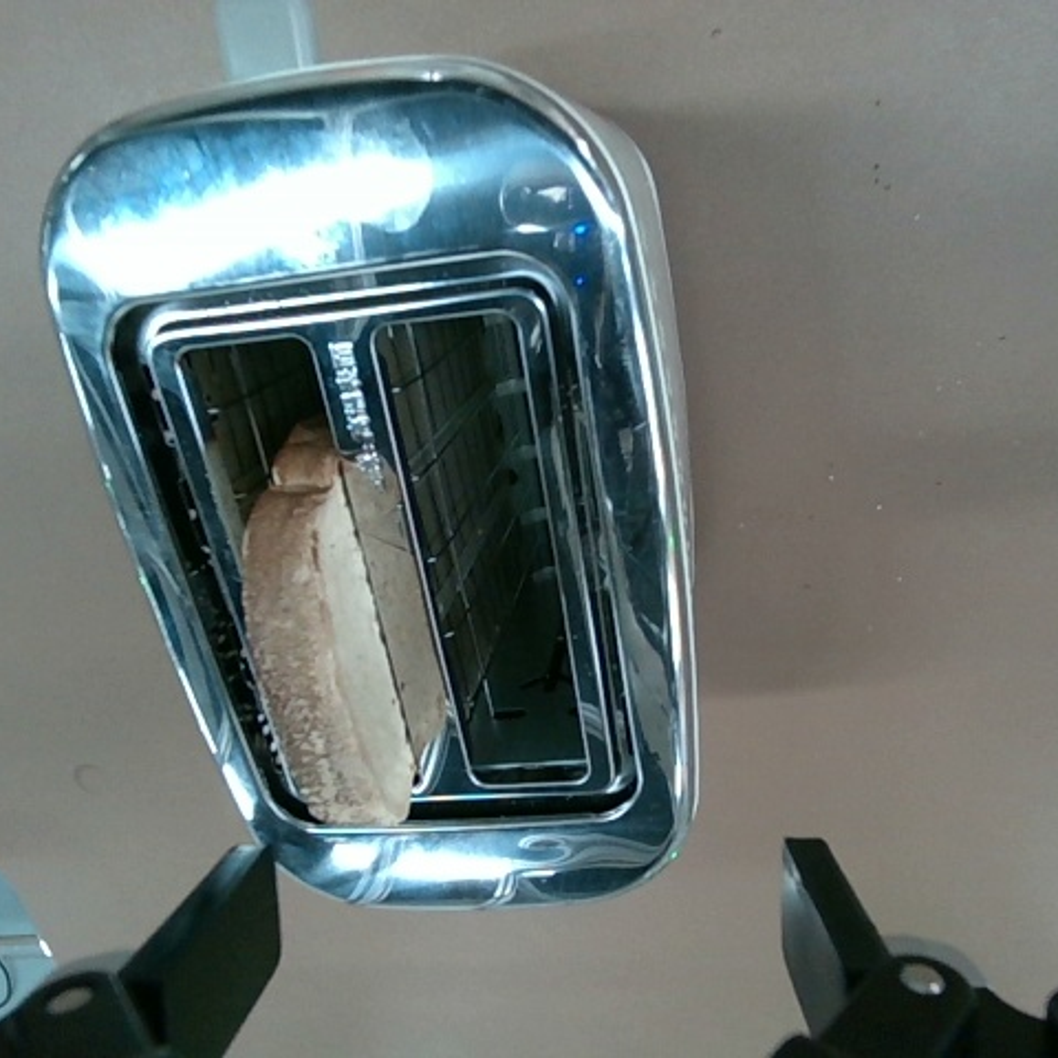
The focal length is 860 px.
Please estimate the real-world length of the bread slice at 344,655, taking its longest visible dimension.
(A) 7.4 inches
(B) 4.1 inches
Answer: B
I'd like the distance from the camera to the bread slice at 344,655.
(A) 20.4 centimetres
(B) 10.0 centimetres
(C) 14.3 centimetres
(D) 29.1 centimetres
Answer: A
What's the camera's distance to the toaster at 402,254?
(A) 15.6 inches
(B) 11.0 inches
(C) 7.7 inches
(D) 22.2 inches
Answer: C
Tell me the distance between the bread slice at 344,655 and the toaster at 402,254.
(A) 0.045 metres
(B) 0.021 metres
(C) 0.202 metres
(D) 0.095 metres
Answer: D
